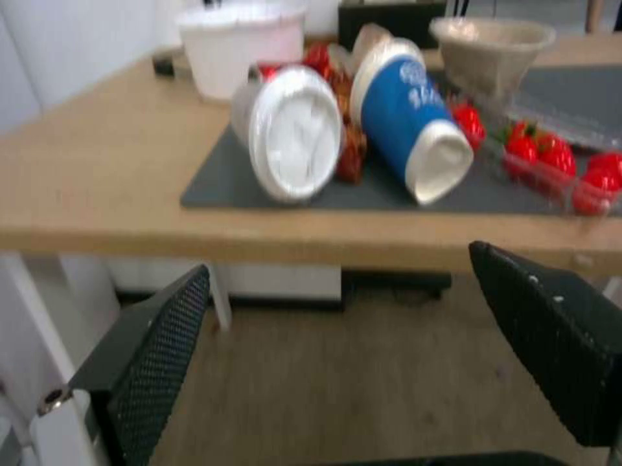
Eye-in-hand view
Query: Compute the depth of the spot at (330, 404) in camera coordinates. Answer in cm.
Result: about 94.7 centimetres
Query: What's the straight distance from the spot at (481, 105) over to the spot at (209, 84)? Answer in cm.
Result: about 38.1 centimetres
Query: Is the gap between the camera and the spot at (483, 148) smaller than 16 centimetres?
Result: no
